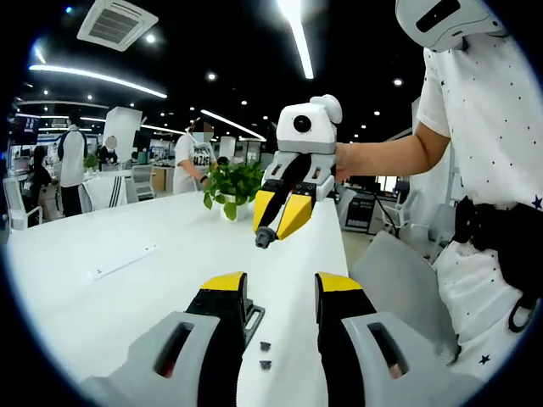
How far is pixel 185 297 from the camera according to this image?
31.0cm

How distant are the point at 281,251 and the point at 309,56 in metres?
2.644

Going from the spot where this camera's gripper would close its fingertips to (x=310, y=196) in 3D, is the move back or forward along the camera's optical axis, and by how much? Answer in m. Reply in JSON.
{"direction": "forward", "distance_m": 0.063}

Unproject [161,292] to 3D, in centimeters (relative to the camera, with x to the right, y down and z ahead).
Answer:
(-26.0, 21.6, 29.7)

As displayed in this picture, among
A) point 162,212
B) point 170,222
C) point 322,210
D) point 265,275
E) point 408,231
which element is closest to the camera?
point 265,275

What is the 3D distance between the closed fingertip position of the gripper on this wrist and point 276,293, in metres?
0.315

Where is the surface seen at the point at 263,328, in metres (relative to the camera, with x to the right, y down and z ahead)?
(-0.027, 0.246, 0.268)

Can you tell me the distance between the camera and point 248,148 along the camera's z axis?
5.539 metres

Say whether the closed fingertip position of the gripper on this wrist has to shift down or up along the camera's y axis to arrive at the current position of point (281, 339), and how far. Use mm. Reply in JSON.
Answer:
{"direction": "down", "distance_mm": 194}

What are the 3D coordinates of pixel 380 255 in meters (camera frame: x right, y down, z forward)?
(0.270, 0.155, 0.398)

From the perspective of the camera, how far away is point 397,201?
2646mm

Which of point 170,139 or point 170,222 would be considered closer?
point 170,222

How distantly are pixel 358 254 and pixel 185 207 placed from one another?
2.083 m

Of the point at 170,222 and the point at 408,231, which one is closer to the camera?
the point at 170,222

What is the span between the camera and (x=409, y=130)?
340.2 centimetres

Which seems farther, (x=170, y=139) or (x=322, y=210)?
(x=170, y=139)

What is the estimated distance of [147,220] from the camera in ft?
2.236

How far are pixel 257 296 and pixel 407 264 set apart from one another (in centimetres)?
34.6

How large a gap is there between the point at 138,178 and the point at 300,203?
11.264 ft

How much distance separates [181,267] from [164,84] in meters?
4.728

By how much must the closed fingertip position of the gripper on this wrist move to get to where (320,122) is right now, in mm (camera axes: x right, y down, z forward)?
(48, -149, 86)

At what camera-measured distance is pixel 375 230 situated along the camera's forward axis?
9.567 ft

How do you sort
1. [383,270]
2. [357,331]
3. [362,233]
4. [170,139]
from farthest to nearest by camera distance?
[170,139], [362,233], [383,270], [357,331]

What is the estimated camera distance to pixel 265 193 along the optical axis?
191mm

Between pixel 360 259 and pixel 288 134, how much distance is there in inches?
17.29

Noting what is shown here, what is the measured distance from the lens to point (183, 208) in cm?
97.2

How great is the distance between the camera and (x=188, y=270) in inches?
16.28
